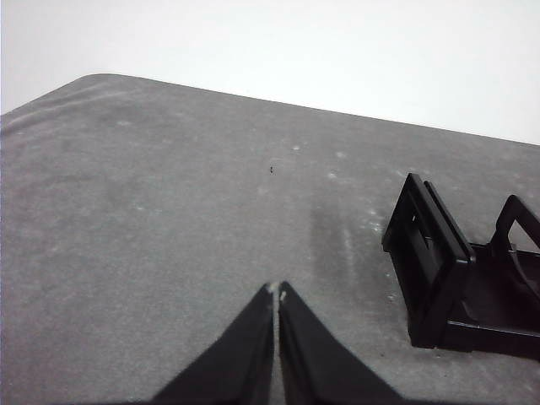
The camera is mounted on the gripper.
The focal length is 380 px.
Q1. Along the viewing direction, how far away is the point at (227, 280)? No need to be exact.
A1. Roughly 12 in.

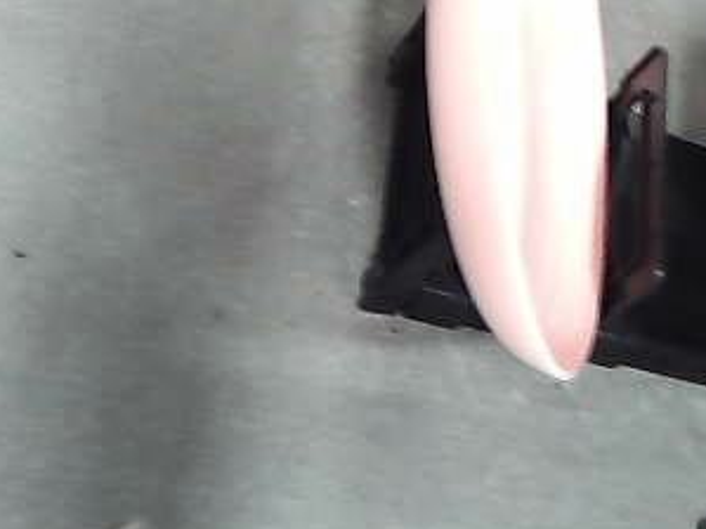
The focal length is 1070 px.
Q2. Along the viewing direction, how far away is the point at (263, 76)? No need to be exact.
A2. Roughly 18 in.

